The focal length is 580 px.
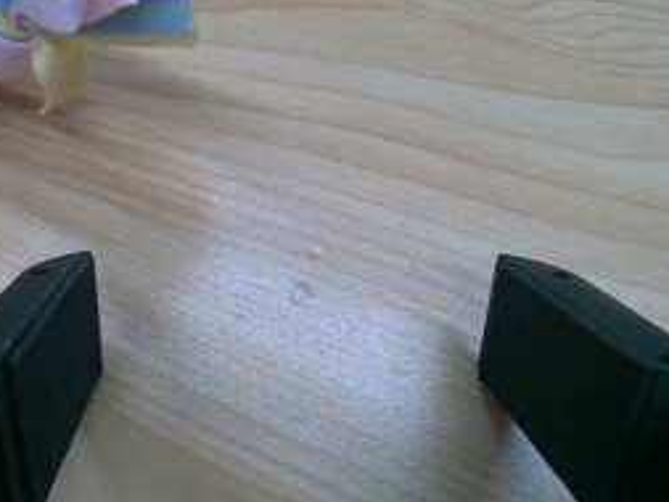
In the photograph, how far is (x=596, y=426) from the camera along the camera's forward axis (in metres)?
0.07

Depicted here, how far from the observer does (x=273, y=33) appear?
0.15 metres

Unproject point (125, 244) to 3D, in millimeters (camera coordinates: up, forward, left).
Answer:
(1, 111, 42)

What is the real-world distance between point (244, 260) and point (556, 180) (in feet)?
0.23

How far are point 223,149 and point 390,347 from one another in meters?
0.06

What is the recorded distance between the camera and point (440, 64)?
5.83 inches

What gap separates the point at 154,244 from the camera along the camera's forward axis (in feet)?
0.37

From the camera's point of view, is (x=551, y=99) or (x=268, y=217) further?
(x=551, y=99)

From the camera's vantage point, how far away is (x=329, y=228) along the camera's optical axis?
11.9 centimetres

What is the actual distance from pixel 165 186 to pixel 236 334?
0.04 m

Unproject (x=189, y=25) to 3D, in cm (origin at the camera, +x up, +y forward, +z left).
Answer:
(3.8, 9.4, 2.4)

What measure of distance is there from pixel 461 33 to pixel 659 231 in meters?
0.07

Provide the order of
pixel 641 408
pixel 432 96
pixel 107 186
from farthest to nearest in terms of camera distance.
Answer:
pixel 432 96, pixel 107 186, pixel 641 408

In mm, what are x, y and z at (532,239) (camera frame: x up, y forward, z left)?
(2, 125, -39)

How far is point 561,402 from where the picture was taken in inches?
3.05

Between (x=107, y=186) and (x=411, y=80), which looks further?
(x=411, y=80)

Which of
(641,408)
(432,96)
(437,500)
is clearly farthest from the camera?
(432,96)

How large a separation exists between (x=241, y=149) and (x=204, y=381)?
0.175 feet

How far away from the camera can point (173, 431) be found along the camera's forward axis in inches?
3.71

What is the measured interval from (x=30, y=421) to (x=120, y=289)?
0.05 m

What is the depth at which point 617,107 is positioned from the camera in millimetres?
147

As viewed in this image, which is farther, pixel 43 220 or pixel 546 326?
pixel 43 220

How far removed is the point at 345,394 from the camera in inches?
4.01
